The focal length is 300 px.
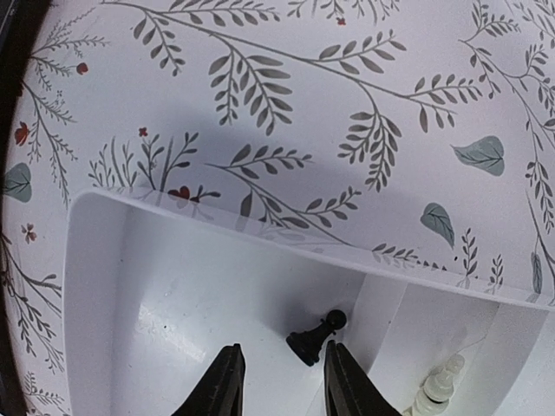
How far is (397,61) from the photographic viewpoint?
0.346 feet

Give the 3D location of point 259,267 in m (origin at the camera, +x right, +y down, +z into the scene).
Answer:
(-0.007, 0.023, 0.110)

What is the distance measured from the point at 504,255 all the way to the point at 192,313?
146 millimetres

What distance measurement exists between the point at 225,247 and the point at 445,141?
0.100 metres

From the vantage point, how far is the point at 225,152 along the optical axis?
10.8 centimetres

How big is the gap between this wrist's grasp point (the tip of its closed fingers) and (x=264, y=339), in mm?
21

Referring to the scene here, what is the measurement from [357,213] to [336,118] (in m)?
0.037

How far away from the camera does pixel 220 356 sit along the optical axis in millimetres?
83

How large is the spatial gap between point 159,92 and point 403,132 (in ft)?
0.324

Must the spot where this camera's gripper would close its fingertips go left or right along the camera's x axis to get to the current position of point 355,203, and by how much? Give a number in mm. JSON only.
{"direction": "right", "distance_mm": 28}

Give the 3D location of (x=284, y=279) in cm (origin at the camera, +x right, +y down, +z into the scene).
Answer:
(0.2, 2.8, 11.1)

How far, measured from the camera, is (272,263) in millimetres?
110

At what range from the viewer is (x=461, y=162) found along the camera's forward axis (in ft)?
0.360

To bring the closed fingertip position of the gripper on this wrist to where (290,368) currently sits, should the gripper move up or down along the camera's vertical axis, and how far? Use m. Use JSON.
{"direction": "down", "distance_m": 0.018}

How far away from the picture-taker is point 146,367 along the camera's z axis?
0.377 feet

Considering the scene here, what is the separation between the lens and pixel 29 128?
0.105 m

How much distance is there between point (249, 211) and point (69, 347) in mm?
85

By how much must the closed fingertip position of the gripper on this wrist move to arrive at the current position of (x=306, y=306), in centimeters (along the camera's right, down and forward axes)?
(1.0, -1.3, 1.8)

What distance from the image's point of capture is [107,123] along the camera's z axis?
0.348 feet

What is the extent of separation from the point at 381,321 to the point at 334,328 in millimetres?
30

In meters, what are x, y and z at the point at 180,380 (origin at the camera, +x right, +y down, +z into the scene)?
(-0.045, 0.080, 0.115)

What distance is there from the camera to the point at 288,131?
0.353ft
